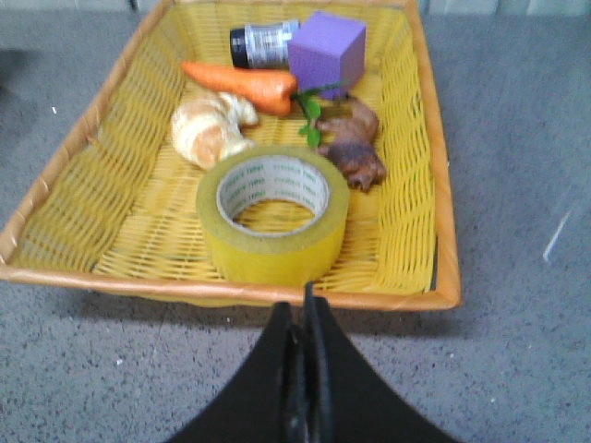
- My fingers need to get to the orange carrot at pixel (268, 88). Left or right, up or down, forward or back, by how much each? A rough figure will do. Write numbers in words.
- left by three centimetres / up by three centimetres / forward by thirty-six centimetres
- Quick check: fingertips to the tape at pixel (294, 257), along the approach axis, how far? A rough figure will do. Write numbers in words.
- seventeen centimetres
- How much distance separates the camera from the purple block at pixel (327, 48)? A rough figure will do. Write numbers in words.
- forty-four centimetres
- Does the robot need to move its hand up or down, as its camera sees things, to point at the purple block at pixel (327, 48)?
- up
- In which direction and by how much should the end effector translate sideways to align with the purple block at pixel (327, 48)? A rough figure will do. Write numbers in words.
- right by three centimetres
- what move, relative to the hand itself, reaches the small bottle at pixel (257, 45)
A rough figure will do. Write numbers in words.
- left by four centimetres / up by seven centimetres / forward by forty-two centimetres
